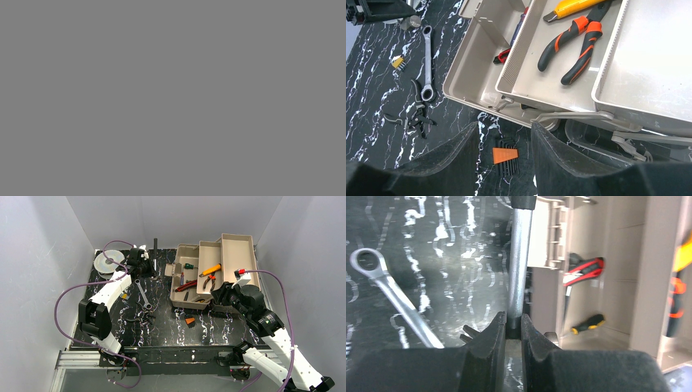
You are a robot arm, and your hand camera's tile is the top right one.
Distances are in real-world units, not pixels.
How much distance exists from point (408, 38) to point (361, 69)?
19.5 cm

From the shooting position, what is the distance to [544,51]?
284 mm

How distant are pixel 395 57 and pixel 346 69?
0.726 ft

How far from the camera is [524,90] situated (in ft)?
0.988

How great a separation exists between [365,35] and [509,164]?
681 millimetres

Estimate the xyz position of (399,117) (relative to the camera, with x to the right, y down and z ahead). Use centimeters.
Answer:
(-31.5, 5.0, 52.7)

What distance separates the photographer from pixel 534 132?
0.145 meters

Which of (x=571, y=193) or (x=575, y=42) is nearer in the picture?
(x=571, y=193)

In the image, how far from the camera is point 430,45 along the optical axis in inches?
22.12

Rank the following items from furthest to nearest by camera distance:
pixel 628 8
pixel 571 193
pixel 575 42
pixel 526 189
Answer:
1. pixel 526 189
2. pixel 575 42
3. pixel 628 8
4. pixel 571 193

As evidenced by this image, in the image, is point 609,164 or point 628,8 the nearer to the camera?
point 628,8

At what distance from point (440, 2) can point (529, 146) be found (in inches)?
19.65

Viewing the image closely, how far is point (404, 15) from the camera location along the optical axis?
1.167ft

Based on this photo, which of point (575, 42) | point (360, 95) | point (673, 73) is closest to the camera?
point (673, 73)

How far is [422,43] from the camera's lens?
1.909 ft

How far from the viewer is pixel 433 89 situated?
517mm

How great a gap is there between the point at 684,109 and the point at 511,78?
193 millimetres

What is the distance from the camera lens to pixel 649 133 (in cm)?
20.6

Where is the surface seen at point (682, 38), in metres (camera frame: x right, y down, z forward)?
(0.148, -0.054, 0.197)

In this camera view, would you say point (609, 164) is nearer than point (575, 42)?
No

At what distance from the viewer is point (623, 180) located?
4.2cm

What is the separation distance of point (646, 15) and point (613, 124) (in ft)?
0.373

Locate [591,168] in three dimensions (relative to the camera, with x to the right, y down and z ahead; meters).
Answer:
(0.024, 0.023, 0.070)
